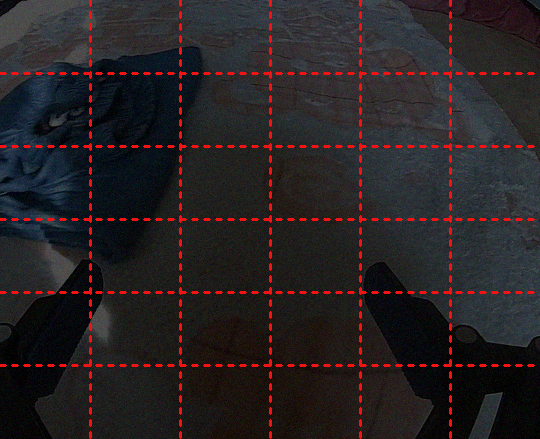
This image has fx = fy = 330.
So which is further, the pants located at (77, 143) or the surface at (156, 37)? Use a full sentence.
Between the pants located at (77, 143) and the surface at (156, 37), the object deeper in the scene is the surface at (156, 37).
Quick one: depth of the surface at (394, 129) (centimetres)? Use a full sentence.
The surface at (394, 129) appears at a camera distance of 25.5 centimetres.
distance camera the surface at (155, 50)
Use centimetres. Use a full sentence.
The range from the camera to the surface at (155, 50) is 35.0 centimetres.
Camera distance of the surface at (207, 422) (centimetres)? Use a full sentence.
The camera is separated from the surface at (207, 422) by 12.3 centimetres.
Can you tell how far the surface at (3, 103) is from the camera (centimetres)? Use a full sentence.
The z-distance from the camera to the surface at (3, 103) is 19.8 centimetres.
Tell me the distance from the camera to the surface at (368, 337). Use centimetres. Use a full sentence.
The depth of the surface at (368, 337) is 14.5 centimetres.
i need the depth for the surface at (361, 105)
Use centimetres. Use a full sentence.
The image puts the surface at (361, 105) at a depth of 27.7 centimetres.
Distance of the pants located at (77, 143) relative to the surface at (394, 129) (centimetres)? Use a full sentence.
Taking depth into account, the surface at (394, 129) and the pants located at (77, 143) are 24.6 centimetres apart.
